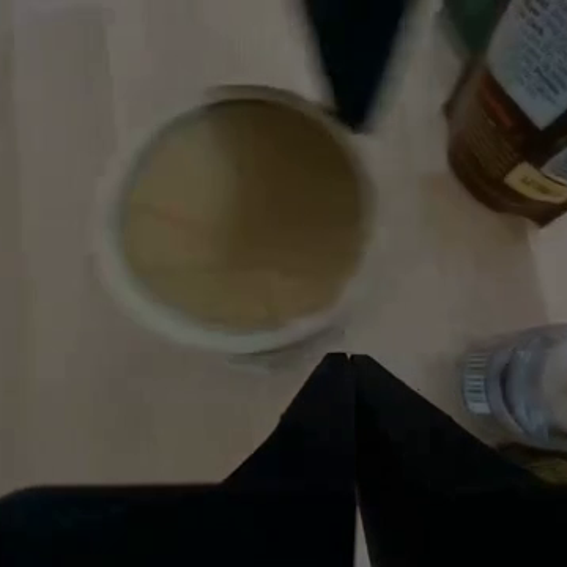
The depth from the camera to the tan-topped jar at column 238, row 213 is 10.8 cm.
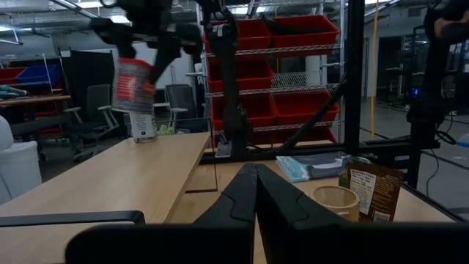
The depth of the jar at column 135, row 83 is 37.6 cm.
